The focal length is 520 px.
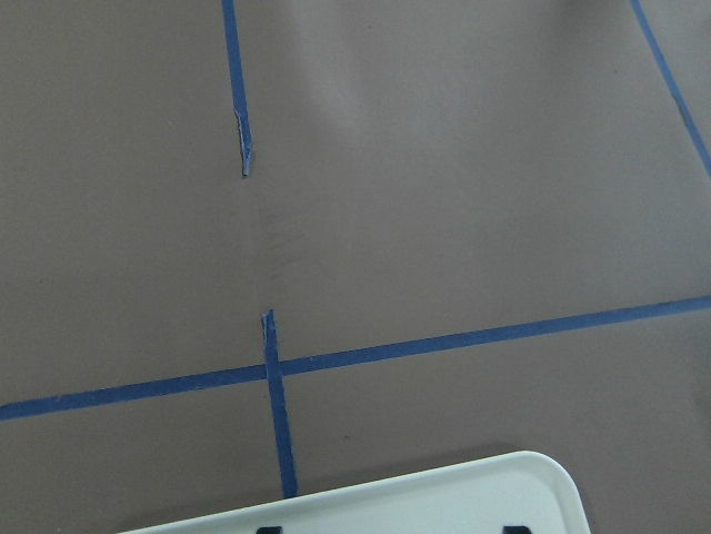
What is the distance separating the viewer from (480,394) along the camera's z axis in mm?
359

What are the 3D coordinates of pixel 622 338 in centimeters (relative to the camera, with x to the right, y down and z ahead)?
(20.1, 5.2, 38.7)

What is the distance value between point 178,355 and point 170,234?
3.44 inches

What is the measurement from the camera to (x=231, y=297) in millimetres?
358

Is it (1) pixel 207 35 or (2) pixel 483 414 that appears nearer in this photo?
(2) pixel 483 414

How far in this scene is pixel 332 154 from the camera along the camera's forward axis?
0.406 metres

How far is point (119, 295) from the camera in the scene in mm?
348

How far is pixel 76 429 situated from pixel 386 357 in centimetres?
20.2

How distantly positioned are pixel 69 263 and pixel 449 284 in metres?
0.267

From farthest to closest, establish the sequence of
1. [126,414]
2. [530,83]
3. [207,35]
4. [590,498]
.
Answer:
[530,83] > [207,35] > [590,498] > [126,414]

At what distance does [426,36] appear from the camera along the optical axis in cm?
45.9

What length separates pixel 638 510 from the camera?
0.346 metres

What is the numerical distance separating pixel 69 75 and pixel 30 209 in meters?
0.116

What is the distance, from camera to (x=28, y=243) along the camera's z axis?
352 millimetres

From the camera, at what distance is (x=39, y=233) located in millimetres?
355

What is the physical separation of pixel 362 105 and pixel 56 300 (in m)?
0.271

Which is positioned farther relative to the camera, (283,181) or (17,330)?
(283,181)

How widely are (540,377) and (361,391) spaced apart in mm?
130

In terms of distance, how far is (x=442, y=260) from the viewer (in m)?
0.389

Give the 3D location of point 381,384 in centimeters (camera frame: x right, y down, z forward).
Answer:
(1.8, 7.9, 35.2)

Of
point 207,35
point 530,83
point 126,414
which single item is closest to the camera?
point 126,414

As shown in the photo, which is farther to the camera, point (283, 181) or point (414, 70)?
point (414, 70)

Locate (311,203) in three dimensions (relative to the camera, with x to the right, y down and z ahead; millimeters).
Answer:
(-33, -50, 390)
